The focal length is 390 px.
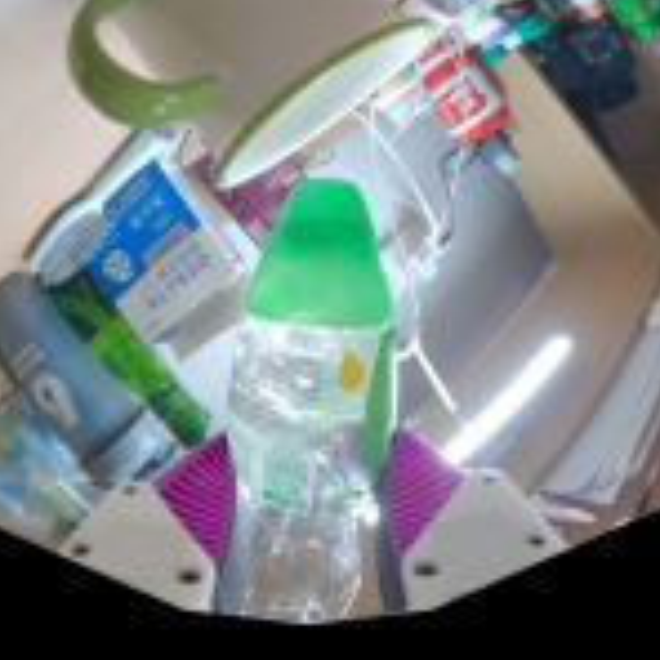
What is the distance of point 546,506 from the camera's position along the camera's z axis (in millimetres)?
349

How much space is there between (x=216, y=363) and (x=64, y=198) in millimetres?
392

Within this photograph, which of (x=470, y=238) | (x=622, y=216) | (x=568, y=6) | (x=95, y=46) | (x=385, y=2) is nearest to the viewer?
(x=95, y=46)

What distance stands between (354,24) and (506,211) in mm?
729

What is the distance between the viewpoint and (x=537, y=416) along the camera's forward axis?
1.263 feet

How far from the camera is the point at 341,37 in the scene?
0.076 m

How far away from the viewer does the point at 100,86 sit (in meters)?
0.063

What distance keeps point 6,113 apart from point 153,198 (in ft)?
0.631

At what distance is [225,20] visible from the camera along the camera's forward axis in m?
0.075

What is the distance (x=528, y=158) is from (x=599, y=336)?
0.946ft

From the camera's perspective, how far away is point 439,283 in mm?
675

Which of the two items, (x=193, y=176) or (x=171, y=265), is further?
(x=193, y=176)

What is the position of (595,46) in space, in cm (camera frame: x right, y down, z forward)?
(44.3, -42.1, 37.7)

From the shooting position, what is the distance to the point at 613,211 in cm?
42.6

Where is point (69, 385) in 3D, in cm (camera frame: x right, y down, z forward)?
(-20.8, 5.4, 26.3)

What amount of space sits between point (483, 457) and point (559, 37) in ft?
1.651

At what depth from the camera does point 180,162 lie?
0.309 metres

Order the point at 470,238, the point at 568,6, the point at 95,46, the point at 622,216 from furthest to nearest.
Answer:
the point at 470,238
the point at 622,216
the point at 568,6
the point at 95,46

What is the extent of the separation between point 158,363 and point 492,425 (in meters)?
0.352

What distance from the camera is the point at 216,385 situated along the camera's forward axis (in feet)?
1.964

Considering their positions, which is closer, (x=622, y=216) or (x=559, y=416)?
(x=559, y=416)

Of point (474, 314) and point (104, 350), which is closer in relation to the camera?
point (104, 350)

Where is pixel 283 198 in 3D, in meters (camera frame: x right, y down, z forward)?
(-0.048, -0.134, 0.383)
